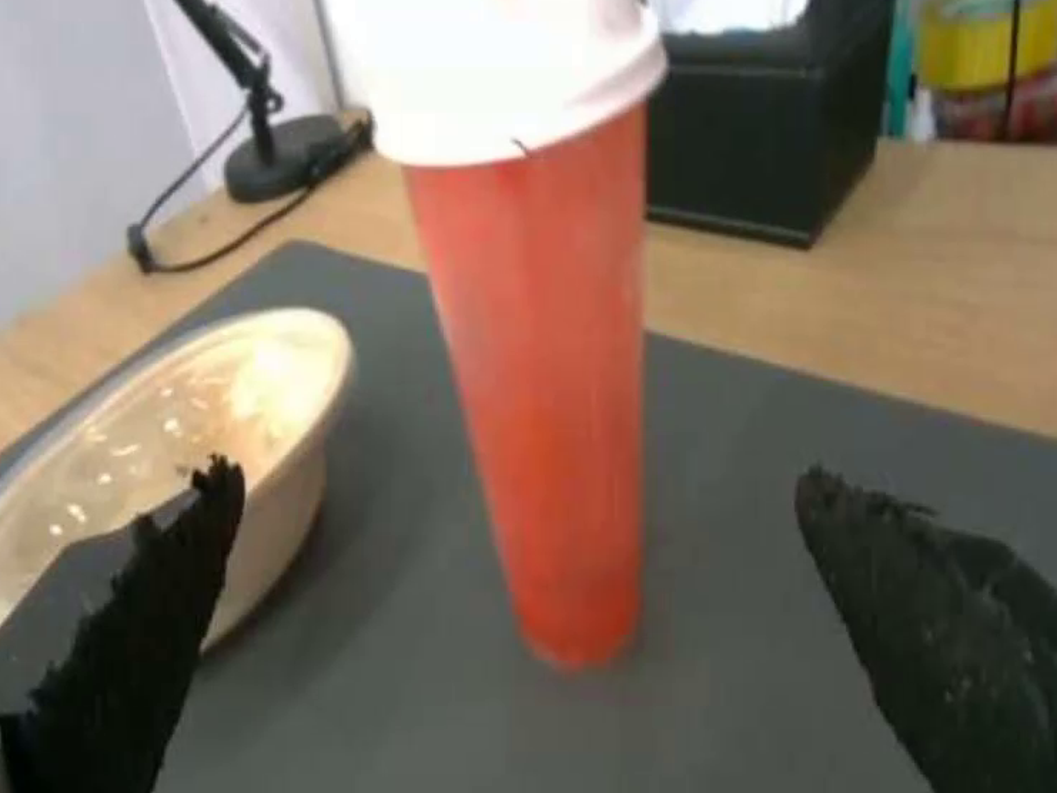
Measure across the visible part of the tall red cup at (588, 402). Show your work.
Physical size ≈ 16.2 cm
Endpoints: (527, 152), (640, 610)
Size in pixels = sqrt((640 - 527)^2 + (610 - 152)^2) = 472 px
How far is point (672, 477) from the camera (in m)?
0.352
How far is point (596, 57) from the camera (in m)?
0.173
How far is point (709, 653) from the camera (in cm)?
28.3
